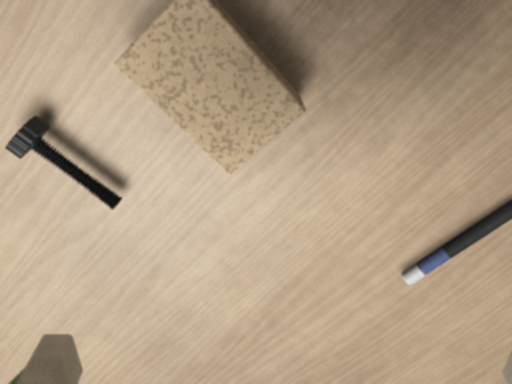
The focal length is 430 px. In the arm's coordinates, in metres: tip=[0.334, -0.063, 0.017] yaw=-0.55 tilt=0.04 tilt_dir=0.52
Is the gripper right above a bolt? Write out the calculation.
Bolt: at (34, 142)
Where the gripper would land: (271, 160)
Error right in the image ~ -0.104 m
Error up in the image ~ 0.015 m
Image right, in the arm's axes = (cos(yaw), sin(yaw)) = (cos(-0.55), sin(-0.55)) = (0.853, -0.523)
Image up, in the arm's axes = (-sin(yaw), cos(yaw)) = (0.523, 0.853)
Move = error right * image right + error up * image up = -0.104 * (0.853, -0.523) + 0.015 * (0.523, 0.853) = (-0.081, 0.067) m
New position = tip + move = (0.334, -0.063) + (-0.081, 0.067) = (0.253, 0.004) m
Distance to move = sqrt((-0.081)**2 + 0.067**2) = 0.105 m
Lined up (within 0.02 m)? 0.105 >= 0.02, so no
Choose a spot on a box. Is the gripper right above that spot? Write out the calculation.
Box: at (211, 80)
Where the gripper would land: (271, 160)
Error right in the image ~ -0.024 m
Error up in the image ~ 0.044 m
Image right, in the arm's axes = (cos(yaw), sin(yaw)) = (cos(-0.55), sin(-0.55)) = (0.853, -0.523)
Image up, in the arm's axes = (-sin(yaw), cos(yaw)) = (0.523, 0.853)
Move = error right * image right + error up * image up = -0.024 * (0.853, -0.523) + 0.044 * (0.523, 0.853) = (0.003, 0.050) m
New position = tip + move = (0.334, -0.063) + (0.003, 0.050) = (0.337, -0.013) m
Distance to move = sqrt(0.003**2 + 0.050**2) = 0.050 m
Lined up (within 0.02 m)? 0.050 >= 0.02, so no
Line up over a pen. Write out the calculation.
Pen: at (459, 243)
Where the gripper would land: (271, 160)
Error right in the image ~ 0.098 m
Error up in the image ~ -0.045 m
Image right, in the arm's axes = (cos(yaw), sin(yaw)) = (cos(-0.55), sin(-0.55)) = (0.853, -0.523)
Image up, in the arm's axes = (-sin(yaw), cos(yaw)) = (0.523, 0.853)
Move = error right * image right + error up * image up = 0.098 * (0.853, -0.523) + (-0.045) * (0.523, 0.853) = (0.060, -0.090) m
New position = tip + move = (0.334, -0.063) + (0.060, -0.090) = (0.394, -0.153) m
Distance to move = sqrt(0.060**2 + (-0.090)**2) = 0.108 m
Lined up already (within 0.02 m)? 0.108 >= 0.02, so no
